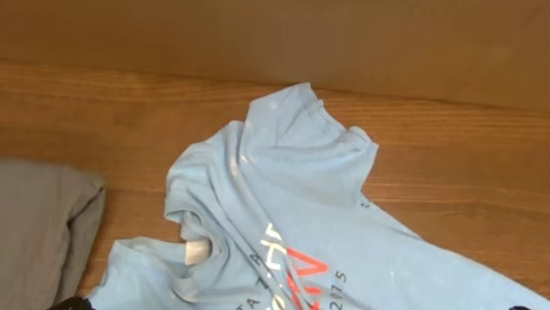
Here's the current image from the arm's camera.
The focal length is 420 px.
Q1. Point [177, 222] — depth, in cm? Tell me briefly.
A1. Depth: 51.0 cm.

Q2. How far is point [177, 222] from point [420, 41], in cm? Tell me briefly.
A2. Looks like 35.6 cm.

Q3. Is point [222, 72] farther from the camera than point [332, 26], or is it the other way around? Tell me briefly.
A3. Point [222, 72], by depth.

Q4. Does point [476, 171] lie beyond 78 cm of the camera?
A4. No

